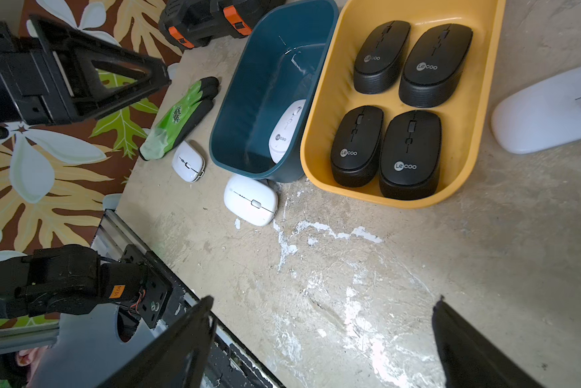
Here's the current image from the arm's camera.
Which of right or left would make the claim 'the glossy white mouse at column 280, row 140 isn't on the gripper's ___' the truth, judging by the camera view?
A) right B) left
A) right
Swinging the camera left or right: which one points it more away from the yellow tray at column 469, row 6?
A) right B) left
B) left
